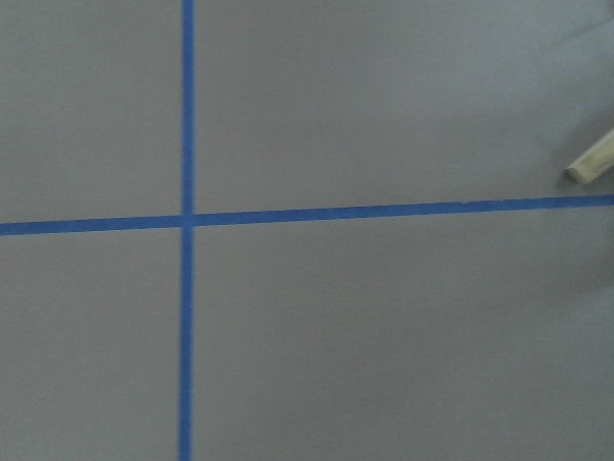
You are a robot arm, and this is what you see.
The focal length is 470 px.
Input: Let me know the depth of pixel 282,265.
Output: 0.398 m
Input: From the camera, how far is pixel 556,43?
Output: 0.440 m
Input: Now find how far pixel 162,287 is from pixel 75,249.
Output: 0.077 m
Input: Pixel 20,402 — depth?
Output: 0.369 m
Input: From this vantage point, how far off is pixel 457,52?
Output: 0.433 m
